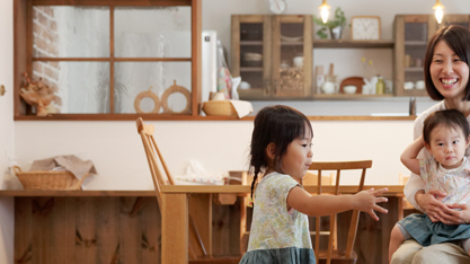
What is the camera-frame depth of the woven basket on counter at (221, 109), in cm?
380.7
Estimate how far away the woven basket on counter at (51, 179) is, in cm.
348.0
